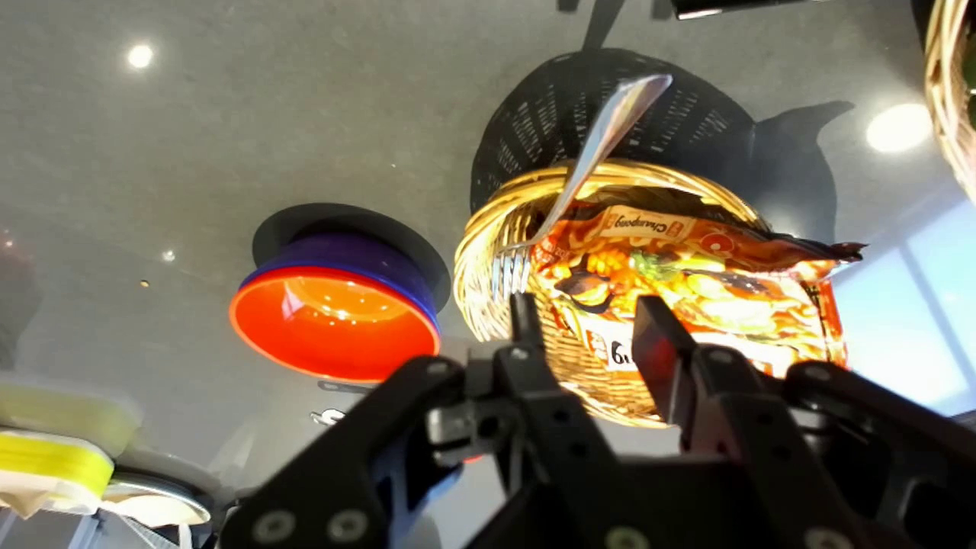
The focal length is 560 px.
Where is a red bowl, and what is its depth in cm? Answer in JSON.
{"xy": [320, 317], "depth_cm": 42.9}
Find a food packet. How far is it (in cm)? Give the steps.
Pixel: (736, 277)
Endpoints: (540, 284), (829, 284)
Size in pixels = 829 − 540 = 289 px
Actual size ≈ 13.9 cm
Depth = focal length × actual size ÷ size in pixels = 560 × 13.9 ÷ 289 = 26.9 cm
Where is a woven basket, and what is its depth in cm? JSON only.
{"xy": [614, 397], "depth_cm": 36.7}
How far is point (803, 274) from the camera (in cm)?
23.5
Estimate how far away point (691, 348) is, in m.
0.133
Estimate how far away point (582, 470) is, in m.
0.083
